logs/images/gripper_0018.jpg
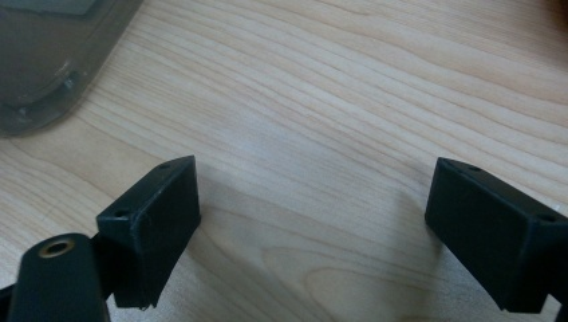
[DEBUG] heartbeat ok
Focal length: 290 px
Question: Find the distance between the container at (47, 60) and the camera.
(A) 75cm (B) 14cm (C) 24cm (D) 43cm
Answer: (B) 14cm

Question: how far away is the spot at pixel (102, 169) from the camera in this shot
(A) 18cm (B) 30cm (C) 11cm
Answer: (C) 11cm

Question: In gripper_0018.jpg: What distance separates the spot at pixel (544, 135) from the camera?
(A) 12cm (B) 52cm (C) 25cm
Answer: (A) 12cm

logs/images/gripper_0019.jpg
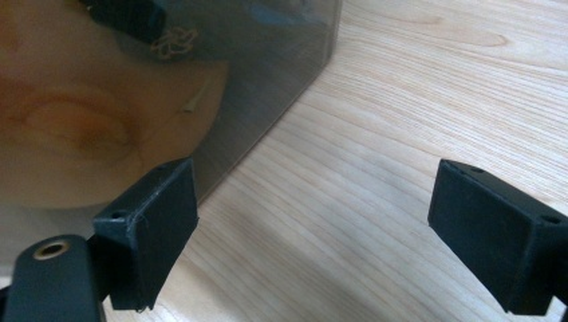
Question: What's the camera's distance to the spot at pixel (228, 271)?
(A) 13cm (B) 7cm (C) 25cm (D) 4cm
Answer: (A) 13cm

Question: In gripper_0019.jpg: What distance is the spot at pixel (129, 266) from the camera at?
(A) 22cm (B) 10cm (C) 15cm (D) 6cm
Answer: (D) 6cm

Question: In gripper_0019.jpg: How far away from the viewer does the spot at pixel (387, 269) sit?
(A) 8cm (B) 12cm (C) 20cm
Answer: (B) 12cm

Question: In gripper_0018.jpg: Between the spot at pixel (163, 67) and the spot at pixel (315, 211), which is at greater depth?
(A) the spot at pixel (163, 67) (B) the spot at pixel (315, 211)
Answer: (A) the spot at pixel (163, 67)

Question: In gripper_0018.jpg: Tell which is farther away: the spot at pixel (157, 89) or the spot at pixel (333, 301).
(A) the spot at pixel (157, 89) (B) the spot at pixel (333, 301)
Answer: (A) the spot at pixel (157, 89)

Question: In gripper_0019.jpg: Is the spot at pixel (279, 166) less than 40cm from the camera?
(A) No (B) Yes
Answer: (B) Yes

